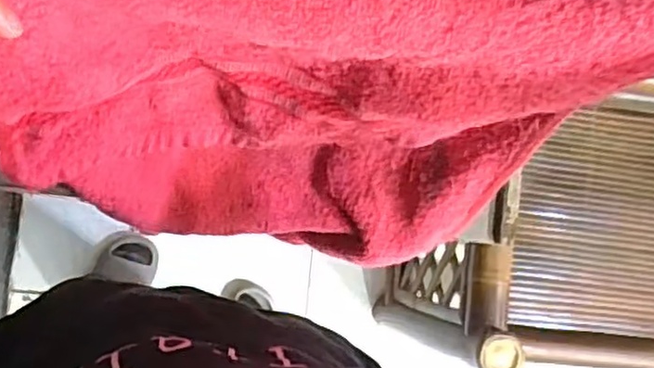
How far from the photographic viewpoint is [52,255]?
124.7 centimetres

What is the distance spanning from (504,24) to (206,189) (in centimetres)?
25.1

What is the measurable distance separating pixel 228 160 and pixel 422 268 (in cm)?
80.9

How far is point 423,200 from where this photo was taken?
0.43 metres

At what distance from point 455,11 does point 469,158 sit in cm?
17.2

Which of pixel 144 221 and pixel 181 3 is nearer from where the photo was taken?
pixel 181 3

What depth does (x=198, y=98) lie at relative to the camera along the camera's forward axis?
0.34 meters

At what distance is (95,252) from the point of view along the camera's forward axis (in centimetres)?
124.0

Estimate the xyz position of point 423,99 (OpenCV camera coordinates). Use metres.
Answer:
(0.040, -0.036, 0.295)

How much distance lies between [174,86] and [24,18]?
0.342ft

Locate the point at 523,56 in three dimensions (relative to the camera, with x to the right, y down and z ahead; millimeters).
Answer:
(69, -46, 253)

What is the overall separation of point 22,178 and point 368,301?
44.87 inches

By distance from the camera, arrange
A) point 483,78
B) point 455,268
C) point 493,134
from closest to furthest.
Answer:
point 483,78 < point 493,134 < point 455,268

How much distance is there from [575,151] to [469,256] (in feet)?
0.88

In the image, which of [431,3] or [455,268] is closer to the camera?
[431,3]

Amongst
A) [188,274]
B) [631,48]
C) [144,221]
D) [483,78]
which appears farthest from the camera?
[188,274]

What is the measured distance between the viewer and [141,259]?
1.24 metres

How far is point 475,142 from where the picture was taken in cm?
38.8

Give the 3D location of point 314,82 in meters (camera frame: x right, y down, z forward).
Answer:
(-0.007, -0.047, 0.313)

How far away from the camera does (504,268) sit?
972 millimetres

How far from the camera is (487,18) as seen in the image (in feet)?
0.77

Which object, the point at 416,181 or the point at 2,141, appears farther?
the point at 416,181

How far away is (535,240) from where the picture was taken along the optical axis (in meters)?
1.20
